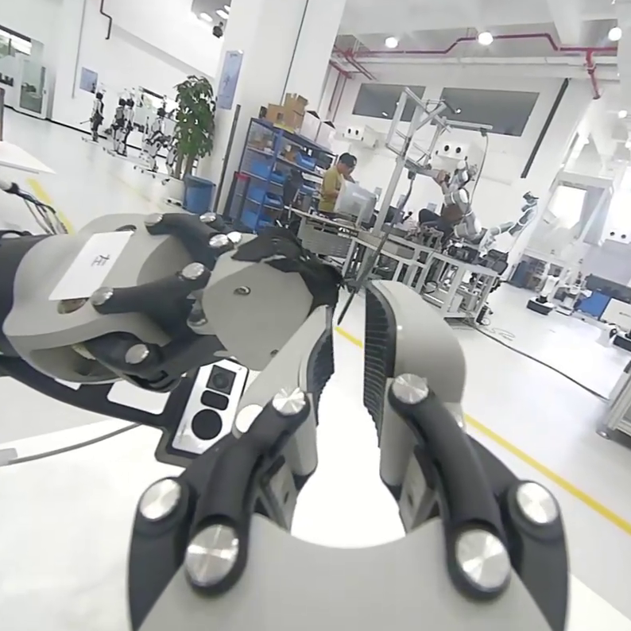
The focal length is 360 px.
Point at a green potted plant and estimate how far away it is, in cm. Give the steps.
Location: (194, 118)
Edge pixels: (192, 169), (196, 76)
Size in pixels = sqrt((196 - 192)**2 + (169 - 76)**2) = 93 px
True size ~ 125.4 cm
Depth = focal length * true size / size in pixels = 360 * 125.4 / 93 = 485.4 cm
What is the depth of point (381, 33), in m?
6.449
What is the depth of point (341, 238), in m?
4.577
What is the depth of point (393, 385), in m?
0.085
